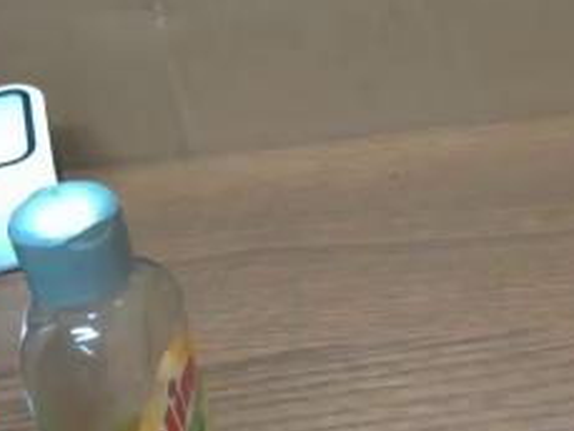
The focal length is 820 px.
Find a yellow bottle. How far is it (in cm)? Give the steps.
Pixel: (109, 349)
Edge pixels: (42, 429), (198, 382)
Size in the image = √((198 - 42)² + (429 - 382)²) = 163 px
Physical size ≈ 4.7 cm
Depth = focal length × physical size / size in the image = 820 × 4.7 / 163 = 23.6 cm
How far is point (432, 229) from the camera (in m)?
0.501
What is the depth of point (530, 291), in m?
0.427
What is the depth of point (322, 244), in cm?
50.6
